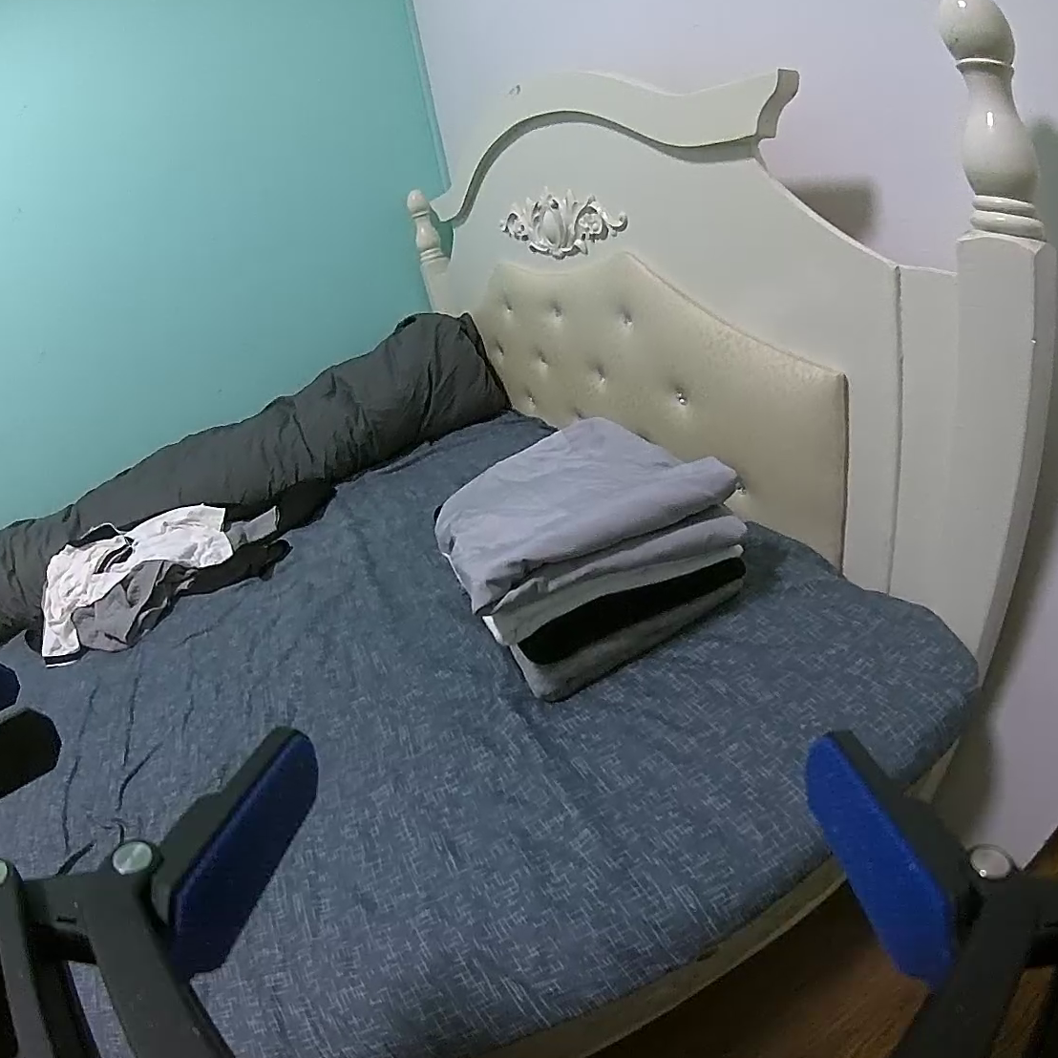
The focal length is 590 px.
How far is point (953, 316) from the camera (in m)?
0.353
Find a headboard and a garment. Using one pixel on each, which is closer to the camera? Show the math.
Headboard: at (634, 270), depth: about 66.7 cm
Garment: at (591, 486), depth: about 53.7 cm
Depths: 53.7 < 66.7
Closer to the camera: garment
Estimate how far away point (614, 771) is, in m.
0.447
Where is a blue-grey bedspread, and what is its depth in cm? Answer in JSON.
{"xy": [501, 861], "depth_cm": 39.9}
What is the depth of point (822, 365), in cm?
50.4
